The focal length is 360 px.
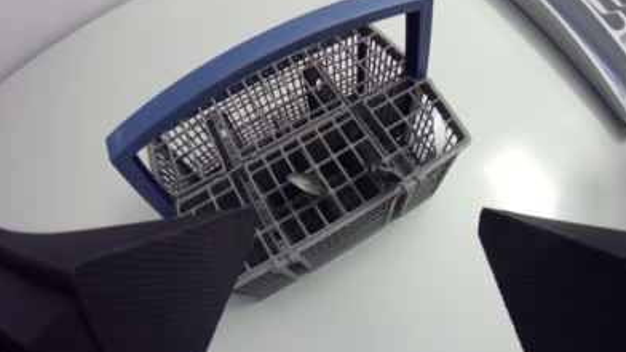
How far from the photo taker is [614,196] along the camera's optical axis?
322mm

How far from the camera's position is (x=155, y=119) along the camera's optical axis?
16.7cm

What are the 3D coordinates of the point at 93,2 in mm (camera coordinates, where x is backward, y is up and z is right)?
(-509, 285, -409)

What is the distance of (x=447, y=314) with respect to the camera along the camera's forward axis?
0.310 m

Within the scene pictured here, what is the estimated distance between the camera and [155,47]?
1.560 ft

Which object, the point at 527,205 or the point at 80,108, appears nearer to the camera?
the point at 527,205

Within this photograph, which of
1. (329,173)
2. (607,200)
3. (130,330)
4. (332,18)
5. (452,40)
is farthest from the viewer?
(452,40)

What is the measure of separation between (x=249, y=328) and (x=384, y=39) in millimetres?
293

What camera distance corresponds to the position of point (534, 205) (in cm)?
33.6

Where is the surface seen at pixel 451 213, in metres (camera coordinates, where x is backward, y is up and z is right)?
(-0.346, -0.041, 0.138)

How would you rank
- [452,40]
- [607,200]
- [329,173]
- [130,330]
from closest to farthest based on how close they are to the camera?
[130,330]
[329,173]
[607,200]
[452,40]

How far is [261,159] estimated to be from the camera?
0.257 m

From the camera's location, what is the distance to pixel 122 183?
15.68 inches

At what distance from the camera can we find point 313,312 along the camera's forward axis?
32.7 centimetres

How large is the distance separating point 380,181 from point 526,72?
0.307m

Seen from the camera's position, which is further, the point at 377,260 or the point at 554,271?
the point at 377,260

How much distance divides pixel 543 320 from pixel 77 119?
55.8 cm

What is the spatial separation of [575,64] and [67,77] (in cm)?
77.8

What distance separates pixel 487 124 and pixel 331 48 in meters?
0.208

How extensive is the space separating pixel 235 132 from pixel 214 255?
0.193 m

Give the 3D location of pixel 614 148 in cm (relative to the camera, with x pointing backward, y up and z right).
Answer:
(-34.3, 2.2, 37.9)

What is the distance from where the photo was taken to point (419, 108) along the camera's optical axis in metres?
0.258

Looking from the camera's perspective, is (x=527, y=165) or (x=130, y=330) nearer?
(x=130, y=330)
